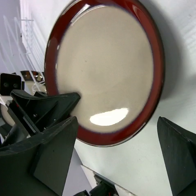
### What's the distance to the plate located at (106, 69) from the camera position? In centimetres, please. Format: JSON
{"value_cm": 21.6}

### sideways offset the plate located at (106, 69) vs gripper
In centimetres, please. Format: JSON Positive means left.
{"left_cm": 1.5}

